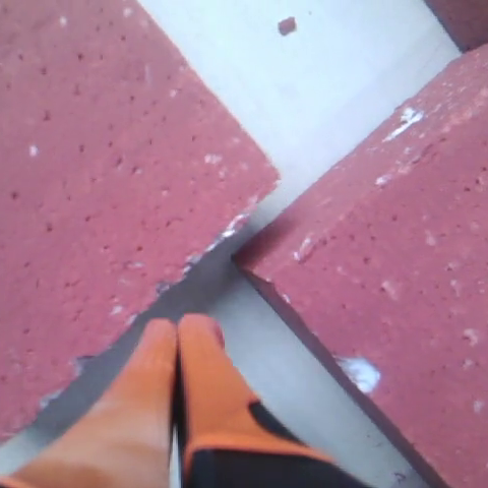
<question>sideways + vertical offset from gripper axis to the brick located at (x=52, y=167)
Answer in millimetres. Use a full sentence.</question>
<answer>The in-plane displacement from the gripper axis to the brick located at (x=52, y=167) amounts to 31 mm left and 42 mm up.</answer>
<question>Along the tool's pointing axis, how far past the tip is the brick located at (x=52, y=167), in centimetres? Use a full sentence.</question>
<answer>The gripper's remaining advance to be level with the brick located at (x=52, y=167) is 2.0 cm.</answer>
